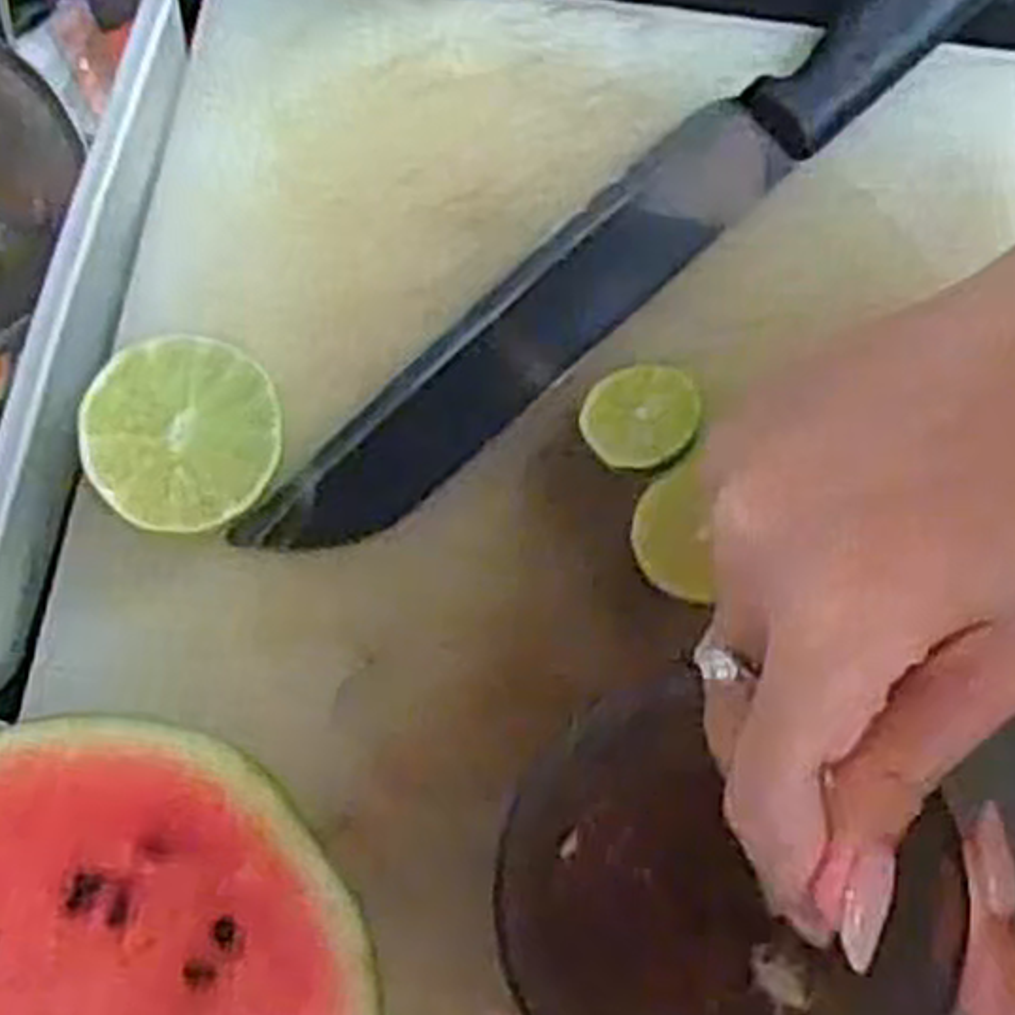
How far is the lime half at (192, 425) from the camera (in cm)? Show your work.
Edge pixels: (76, 436), (283, 436)
Physical span ≈ 6.0 cm
Span in pixels = 283 − 76 = 207 px
Focal length ≈ 1470 px
Distance from the camera = focal length × physical span / span in pixels = 1470 × 6.0 / 207 = 42.6 cm
